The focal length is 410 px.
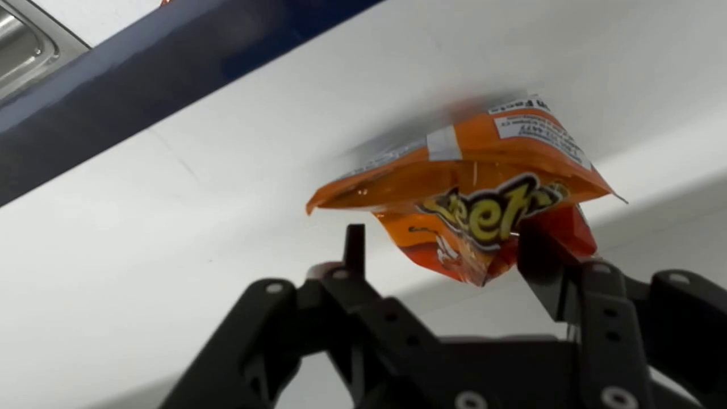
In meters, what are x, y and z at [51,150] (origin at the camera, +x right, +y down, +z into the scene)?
(-0.122, -0.019, 0.160)

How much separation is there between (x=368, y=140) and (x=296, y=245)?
0.085m

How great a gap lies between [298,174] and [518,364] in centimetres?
11.8

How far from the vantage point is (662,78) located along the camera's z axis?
7.05 inches

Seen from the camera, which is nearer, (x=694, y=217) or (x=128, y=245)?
(x=128, y=245)

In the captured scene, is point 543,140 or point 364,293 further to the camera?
point 543,140

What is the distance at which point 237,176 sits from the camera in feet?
0.556

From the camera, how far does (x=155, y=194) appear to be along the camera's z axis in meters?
0.167

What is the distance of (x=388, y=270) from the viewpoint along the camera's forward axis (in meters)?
0.299

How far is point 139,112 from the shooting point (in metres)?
0.147

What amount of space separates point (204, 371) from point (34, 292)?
0.180 m

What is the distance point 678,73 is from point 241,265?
0.230 meters

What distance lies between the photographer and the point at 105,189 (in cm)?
15.9

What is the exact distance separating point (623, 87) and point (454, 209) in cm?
9.9

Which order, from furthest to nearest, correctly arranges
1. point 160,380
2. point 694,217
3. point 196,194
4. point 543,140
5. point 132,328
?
point 160,380
point 694,217
point 132,328
point 196,194
point 543,140

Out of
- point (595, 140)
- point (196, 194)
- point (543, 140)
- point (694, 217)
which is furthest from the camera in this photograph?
point (694, 217)

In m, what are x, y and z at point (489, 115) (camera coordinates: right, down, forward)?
(0.046, -0.032, 0.158)

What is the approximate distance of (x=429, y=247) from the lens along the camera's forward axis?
0.182 metres

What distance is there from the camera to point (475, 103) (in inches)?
6.49

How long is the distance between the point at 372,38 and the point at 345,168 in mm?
63

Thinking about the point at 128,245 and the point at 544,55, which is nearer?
the point at 544,55

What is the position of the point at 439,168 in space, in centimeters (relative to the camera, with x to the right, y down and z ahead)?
(2.5, -1.1, 14.3)

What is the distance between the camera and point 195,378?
0.275ft
